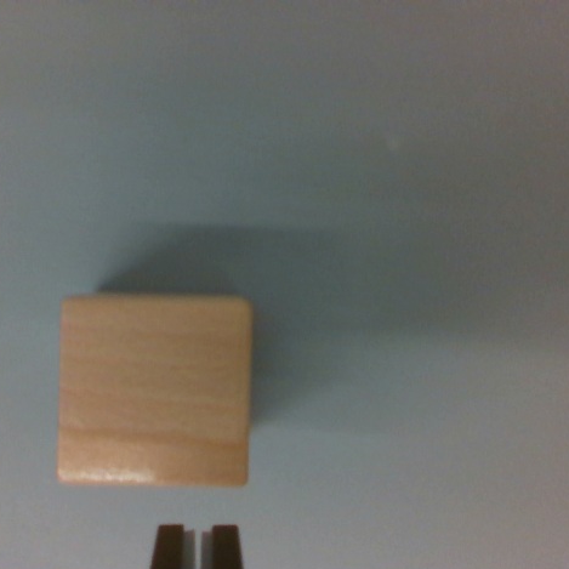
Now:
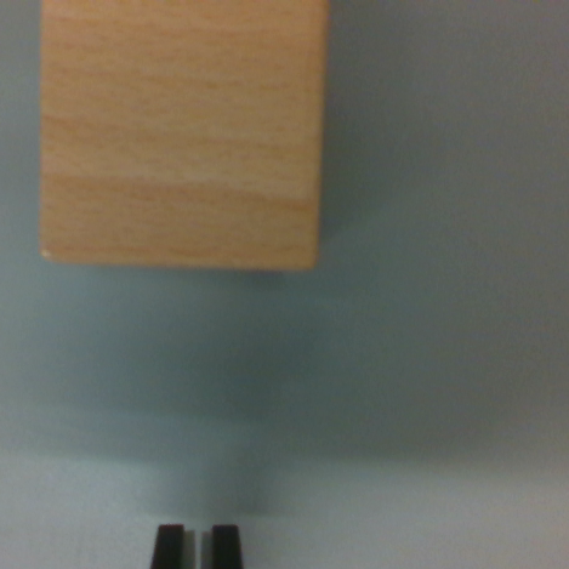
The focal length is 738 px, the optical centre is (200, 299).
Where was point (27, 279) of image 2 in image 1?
[42, 455]
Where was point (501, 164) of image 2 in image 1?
[390, 370]
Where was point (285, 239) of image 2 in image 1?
[224, 468]
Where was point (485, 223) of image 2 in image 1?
[380, 412]
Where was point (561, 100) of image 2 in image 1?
[433, 324]
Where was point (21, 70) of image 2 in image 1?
[39, 304]
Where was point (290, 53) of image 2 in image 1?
[226, 347]
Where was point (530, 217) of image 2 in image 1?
[413, 408]
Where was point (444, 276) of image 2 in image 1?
[351, 450]
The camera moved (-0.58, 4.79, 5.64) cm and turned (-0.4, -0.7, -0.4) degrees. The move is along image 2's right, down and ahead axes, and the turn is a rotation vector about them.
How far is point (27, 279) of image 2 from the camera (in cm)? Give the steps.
In image 1: (42, 455)
Lens distortion: small
With the camera's turn undone = (42, 455) rotated by (0.4, 0.7, 0.4) degrees = (51, 448)
Shift in y = 448 - 279 = 169 px
Pixels from centre = 448 - 299 = 149 px
Depth = (focal length · move down - pixels from centre · move ahead) / shift = (738 · 4.79 - 149 · 5.64) / 169 = (3535.02 - 840.36) / 169 = 2694.66 / 169 = 15.9 cm
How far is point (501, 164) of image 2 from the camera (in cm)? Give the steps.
In image 1: (390, 370)
Lens distortion: small
With the camera's turn undone = (390, 370) rotated by (0.4, 0.7, 0.4) degrees = (399, 366)
Shift in y = 366 - 164 = 202 px
Pixels from centre = 366 - 299 = 67 px
Depth = (focal length · move down - pixels from centre · move ahead) / shift = (738 · 4.79 - 67 · 5.64) / 202 = (3535.02 - 377.88) / 202 = 3157.14 / 202 = 15.6 cm
